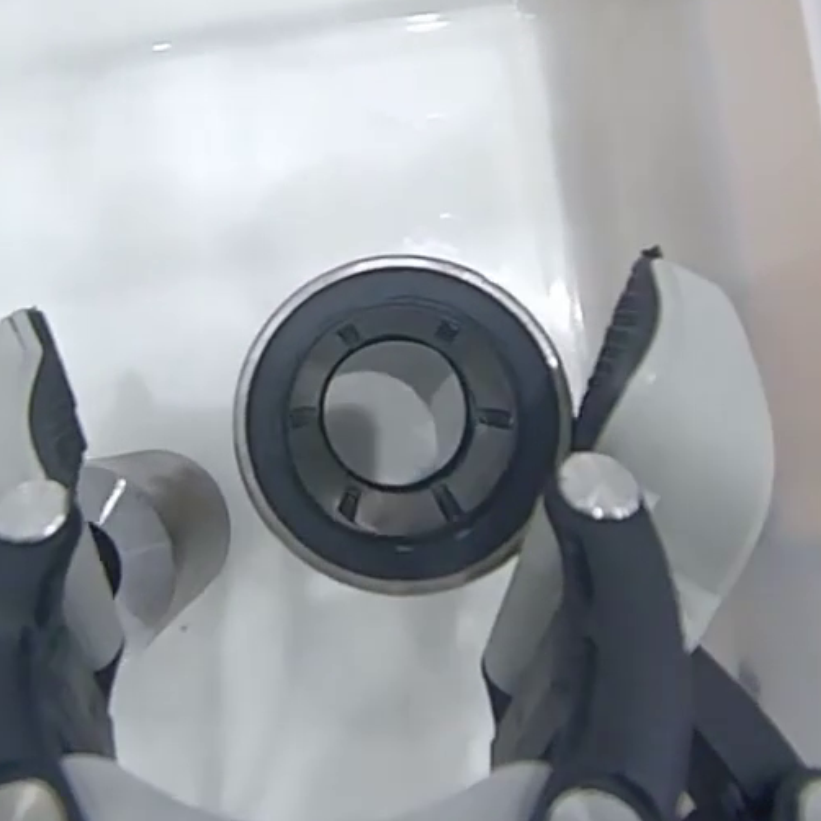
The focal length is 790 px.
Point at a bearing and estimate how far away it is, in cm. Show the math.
Pixel: (300, 506)
Edge pixels: (321, 571), (474, 274)
Size in pixels = sqrt((474 - 321)**2 + (571 - 274)**2) = 334 px
Actual size ~ 5.0 cm
Depth = focal length * actual size / size in pixels = 790 * 5.0 / 334 = 11.8 cm
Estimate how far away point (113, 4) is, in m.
0.183
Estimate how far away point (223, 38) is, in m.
0.198
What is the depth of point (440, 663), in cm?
18.0
